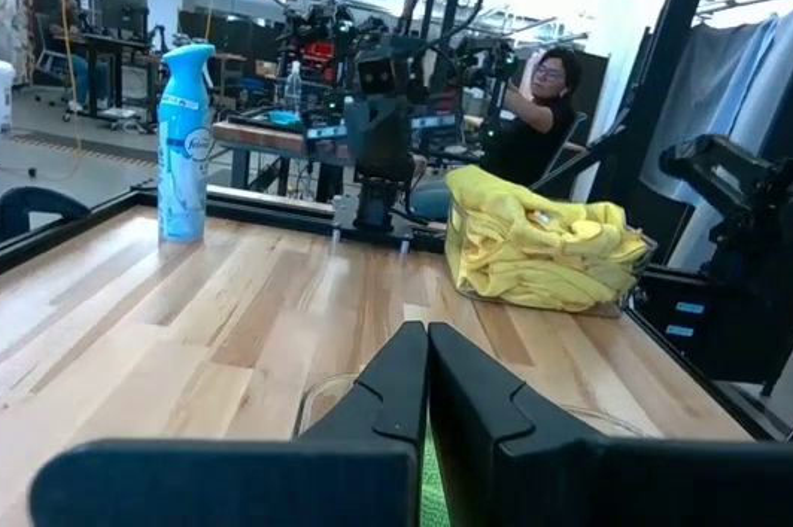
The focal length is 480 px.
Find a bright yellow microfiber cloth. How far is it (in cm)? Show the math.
Position in the image: (543, 252)
Opposite edges: (449, 223), (631, 272)
Size in pixels = sqrt((631 - 449)^2 + (272 - 223)^2) = 188 px
Physical size ≈ 24.4 cm
Depth = focal length * physical size / size in pixels = 480 * 24.4 / 188 = 62.3 cm
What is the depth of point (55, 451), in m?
0.291
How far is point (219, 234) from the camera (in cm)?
68.5
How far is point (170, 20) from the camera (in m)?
4.158
